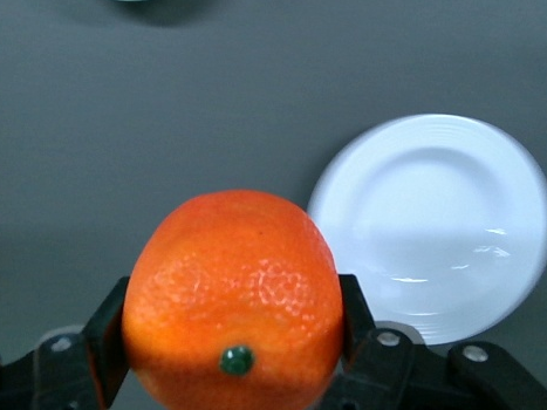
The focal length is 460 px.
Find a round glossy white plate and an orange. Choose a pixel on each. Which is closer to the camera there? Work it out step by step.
Round glossy white plate: at (432, 207), depth ≈ 44.4 cm
Orange: at (232, 319), depth ≈ 11.7 cm
Comparison: 11.7 < 44.4
Answer: orange
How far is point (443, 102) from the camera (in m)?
0.437
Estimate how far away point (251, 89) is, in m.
0.428
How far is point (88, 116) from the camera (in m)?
0.427
